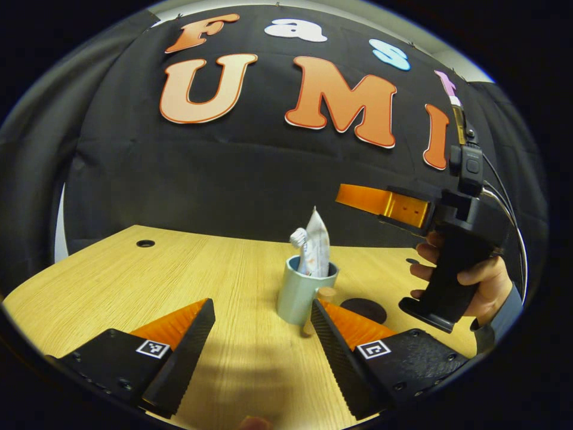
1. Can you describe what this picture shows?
A fisheye view shows a gripper with orange fingers facing a cup of items on a light wooden table, with a hand holding another gripper on the right and large letters on a black backdrop.
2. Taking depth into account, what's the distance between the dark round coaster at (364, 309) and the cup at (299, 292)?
Around 17.1 centimeters.
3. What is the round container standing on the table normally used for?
Holding drinks or small items
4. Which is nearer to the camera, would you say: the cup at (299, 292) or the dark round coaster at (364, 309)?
The cup.
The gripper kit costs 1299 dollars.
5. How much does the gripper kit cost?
1299 dollars
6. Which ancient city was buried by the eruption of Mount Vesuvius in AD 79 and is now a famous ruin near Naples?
Pompeii was buried by that eruption.
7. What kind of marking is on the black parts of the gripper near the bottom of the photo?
Square black-and-white markers
